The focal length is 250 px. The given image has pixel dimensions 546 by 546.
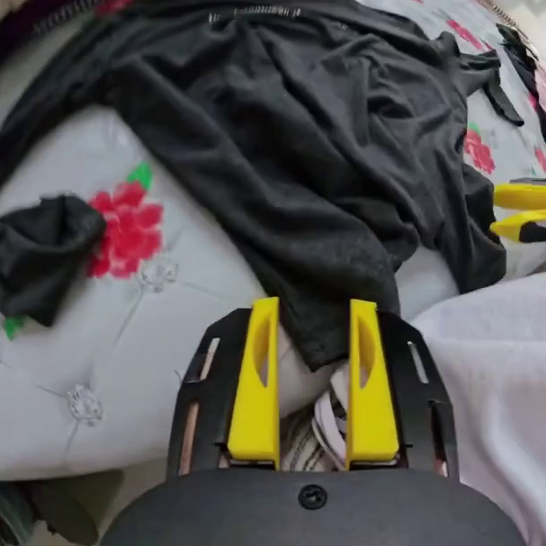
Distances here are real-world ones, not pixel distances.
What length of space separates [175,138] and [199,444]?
240mm

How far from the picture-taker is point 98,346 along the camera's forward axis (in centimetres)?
18.7

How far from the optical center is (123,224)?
0.206 m

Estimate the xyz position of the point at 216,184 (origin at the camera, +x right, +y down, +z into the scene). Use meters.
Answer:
(-0.049, -0.075, 0.210)

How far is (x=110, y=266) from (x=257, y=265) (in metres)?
0.129

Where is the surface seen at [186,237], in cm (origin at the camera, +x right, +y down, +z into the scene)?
(-7.3, -3.0, 21.0)

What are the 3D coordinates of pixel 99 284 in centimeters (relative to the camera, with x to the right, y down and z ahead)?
(-15.1, 0.6, 19.4)

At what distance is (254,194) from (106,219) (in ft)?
0.444

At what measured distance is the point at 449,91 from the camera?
294 millimetres

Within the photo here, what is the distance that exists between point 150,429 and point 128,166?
0.236m

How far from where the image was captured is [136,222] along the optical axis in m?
0.207

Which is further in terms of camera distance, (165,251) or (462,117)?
(462,117)

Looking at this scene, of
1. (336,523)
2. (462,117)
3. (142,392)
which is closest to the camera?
(336,523)

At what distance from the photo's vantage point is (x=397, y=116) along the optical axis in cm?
25.5

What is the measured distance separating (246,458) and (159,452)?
19.7 centimetres

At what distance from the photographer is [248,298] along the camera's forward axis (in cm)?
20.8

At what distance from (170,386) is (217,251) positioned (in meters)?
0.118

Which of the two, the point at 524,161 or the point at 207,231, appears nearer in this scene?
the point at 207,231

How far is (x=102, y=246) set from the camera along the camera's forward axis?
20.0cm

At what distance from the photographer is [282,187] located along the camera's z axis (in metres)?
0.214

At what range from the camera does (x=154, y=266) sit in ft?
0.668

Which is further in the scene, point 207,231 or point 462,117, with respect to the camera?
point 462,117

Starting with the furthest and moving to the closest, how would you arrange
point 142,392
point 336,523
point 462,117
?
point 462,117
point 142,392
point 336,523
